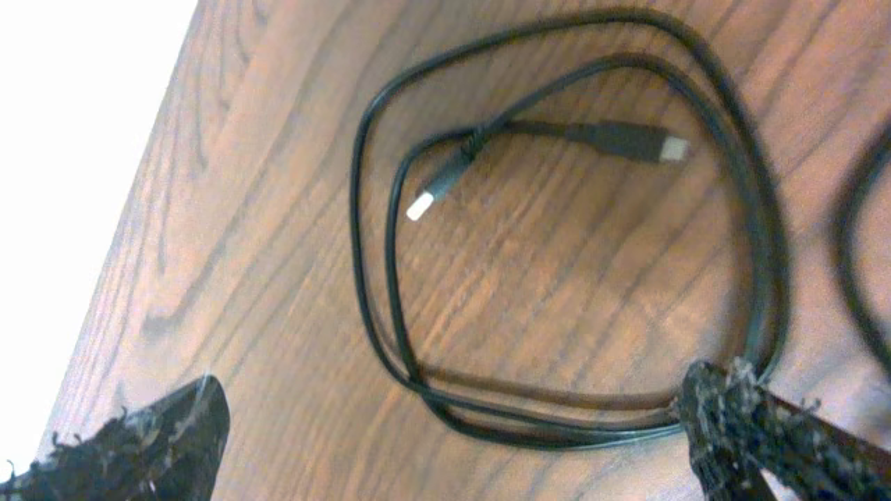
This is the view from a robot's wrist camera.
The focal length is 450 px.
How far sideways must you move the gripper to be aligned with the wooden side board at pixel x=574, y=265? 0.045 m to the right
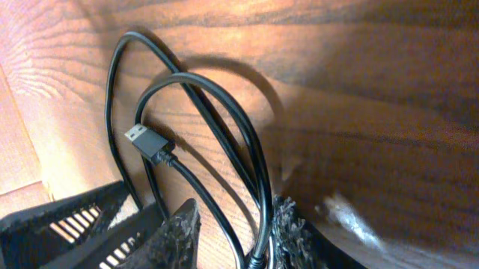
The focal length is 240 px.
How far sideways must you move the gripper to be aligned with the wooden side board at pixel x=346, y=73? 0.029 m to the right
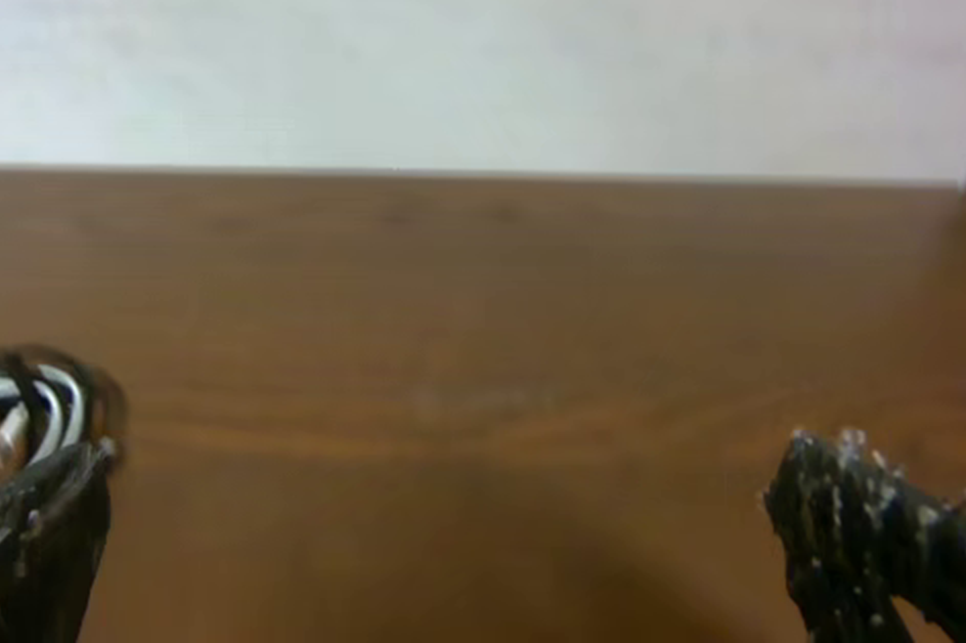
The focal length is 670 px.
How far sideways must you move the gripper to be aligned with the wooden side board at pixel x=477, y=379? 0.027 m to the right
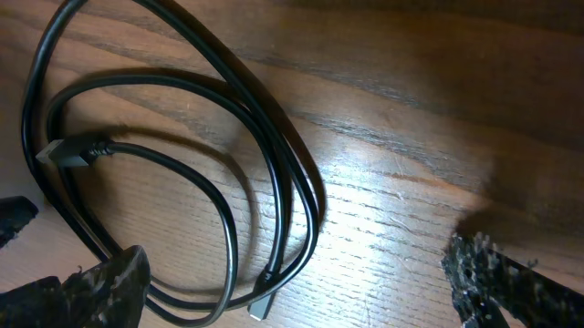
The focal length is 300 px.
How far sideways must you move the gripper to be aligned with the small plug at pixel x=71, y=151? 0.093 m to the left
